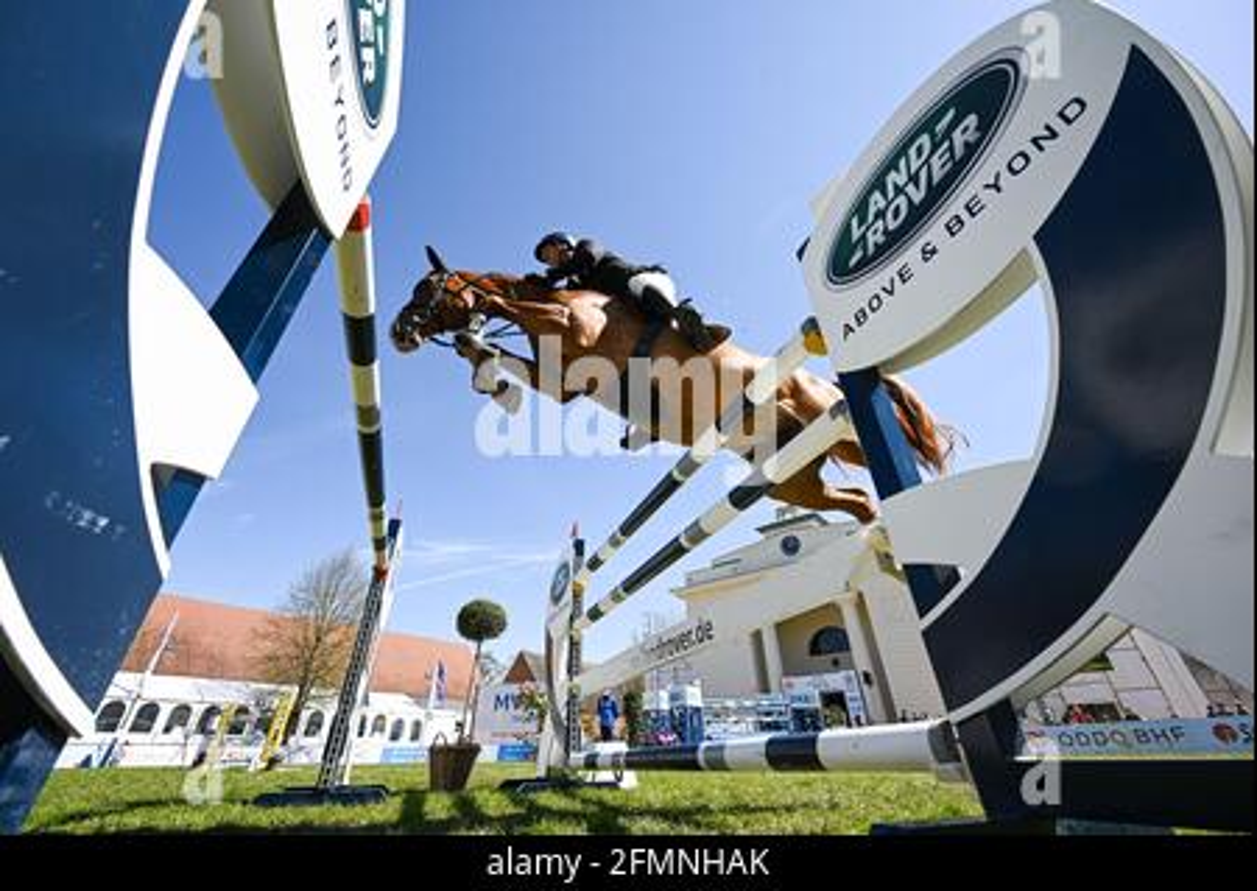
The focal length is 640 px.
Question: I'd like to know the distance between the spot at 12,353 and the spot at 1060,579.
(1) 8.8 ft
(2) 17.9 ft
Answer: 1

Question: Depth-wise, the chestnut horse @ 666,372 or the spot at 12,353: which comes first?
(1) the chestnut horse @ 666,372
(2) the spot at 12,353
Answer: 2

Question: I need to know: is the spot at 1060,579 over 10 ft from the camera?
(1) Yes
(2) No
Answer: 2

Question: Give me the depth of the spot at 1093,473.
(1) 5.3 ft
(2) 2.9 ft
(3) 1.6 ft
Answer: 1

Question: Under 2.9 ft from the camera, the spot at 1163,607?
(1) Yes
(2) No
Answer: 2

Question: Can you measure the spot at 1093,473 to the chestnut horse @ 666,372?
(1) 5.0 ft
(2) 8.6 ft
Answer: 1

